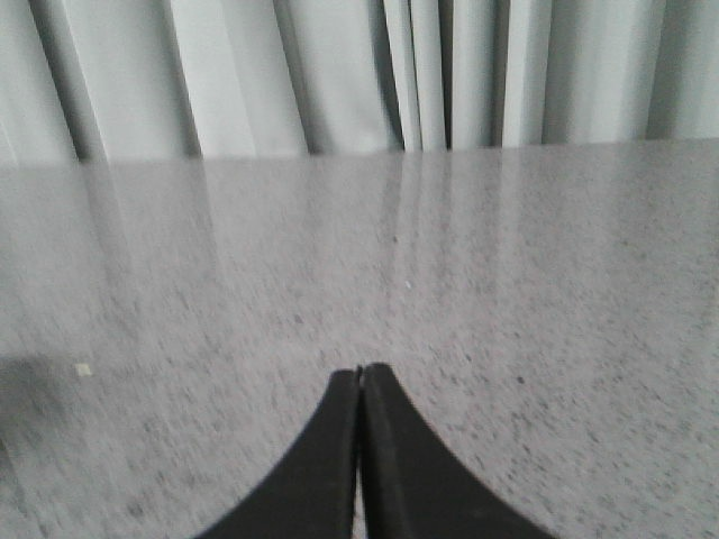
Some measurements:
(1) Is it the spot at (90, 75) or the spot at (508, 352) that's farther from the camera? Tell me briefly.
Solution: The spot at (90, 75), I'd say.
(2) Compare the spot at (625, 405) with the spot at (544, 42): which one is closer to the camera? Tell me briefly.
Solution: The spot at (625, 405) is the nearer one.
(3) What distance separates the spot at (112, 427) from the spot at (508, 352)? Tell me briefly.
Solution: Close to 19 cm.
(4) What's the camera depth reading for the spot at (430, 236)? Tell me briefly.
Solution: 42 cm, roughly.
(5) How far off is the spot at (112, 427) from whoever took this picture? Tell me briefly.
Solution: It's 25 cm away.
